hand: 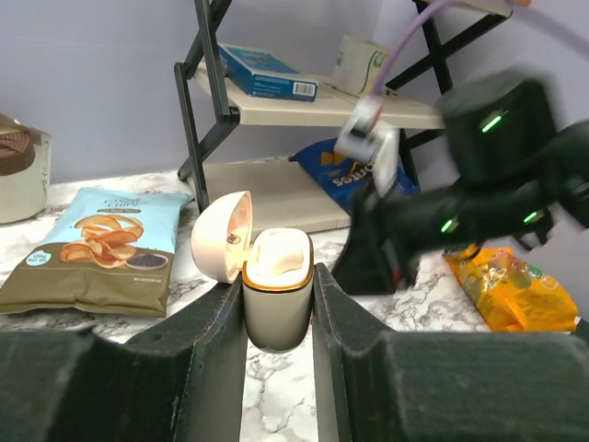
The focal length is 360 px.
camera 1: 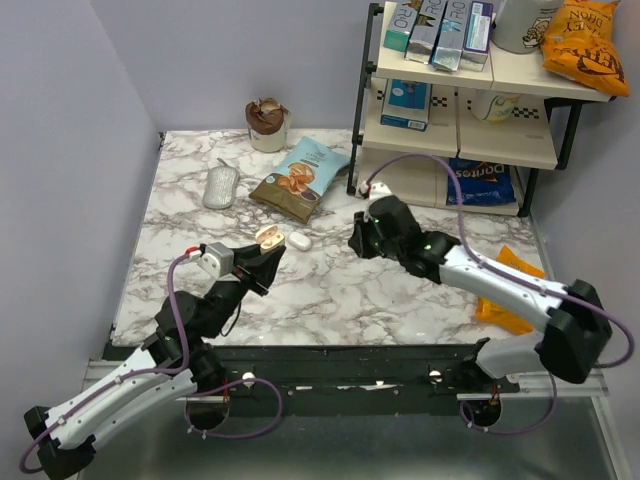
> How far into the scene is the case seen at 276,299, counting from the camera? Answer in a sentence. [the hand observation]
The estimated depth of the case seen at 276,299 from the camera is 0.107 m.
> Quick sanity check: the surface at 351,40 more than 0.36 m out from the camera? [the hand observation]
Yes
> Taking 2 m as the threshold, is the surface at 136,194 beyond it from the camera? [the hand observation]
No
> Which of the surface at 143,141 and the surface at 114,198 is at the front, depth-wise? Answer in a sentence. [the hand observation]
Between the surface at 143,141 and the surface at 114,198, the one more in the foreground is the surface at 114,198.
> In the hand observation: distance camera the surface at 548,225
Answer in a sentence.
The surface at 548,225 has a depth from the camera of 0.276 m.
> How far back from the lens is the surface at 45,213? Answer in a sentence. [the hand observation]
As far as I can tell, the surface at 45,213 is 0.573 m from the camera.
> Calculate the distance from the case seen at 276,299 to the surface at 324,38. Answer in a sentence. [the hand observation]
The 3D distance between the case seen at 276,299 and the surface at 324,38 comes to 0.861 m.
